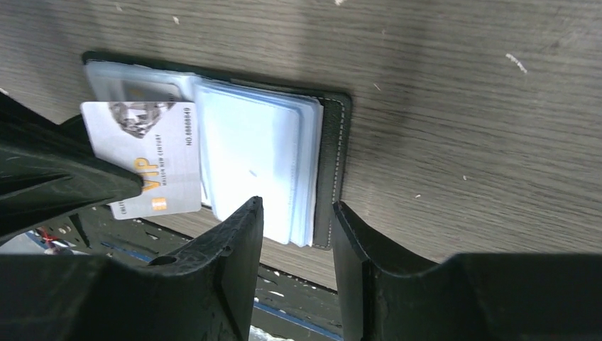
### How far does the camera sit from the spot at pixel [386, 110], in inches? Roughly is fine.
about 5 in

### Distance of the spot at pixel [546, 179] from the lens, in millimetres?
about 125 mm

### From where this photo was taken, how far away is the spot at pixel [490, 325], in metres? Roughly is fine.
about 0.03 m

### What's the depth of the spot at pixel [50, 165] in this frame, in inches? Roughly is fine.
about 6 in

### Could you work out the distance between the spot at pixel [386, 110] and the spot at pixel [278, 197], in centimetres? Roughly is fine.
about 8 cm

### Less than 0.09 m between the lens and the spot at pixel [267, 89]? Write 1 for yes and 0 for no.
0

